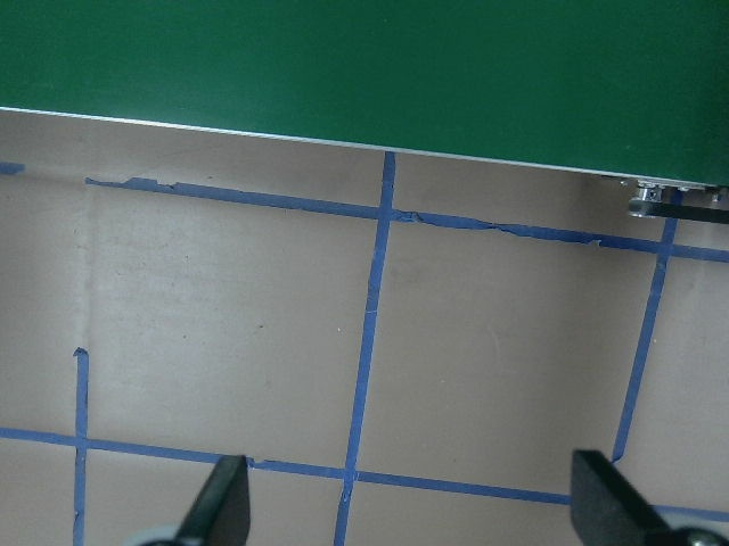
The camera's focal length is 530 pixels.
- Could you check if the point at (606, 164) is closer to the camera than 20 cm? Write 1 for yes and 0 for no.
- 0
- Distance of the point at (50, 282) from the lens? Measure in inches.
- 17.7 in, roughly.
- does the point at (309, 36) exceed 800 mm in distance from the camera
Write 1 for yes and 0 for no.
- 0
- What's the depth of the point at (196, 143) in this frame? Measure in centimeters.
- Maybe 42.8 cm.
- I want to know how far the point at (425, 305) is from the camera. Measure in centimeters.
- About 44.9 cm.
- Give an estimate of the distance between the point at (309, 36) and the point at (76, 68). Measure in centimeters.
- My estimate is 15.8 cm.
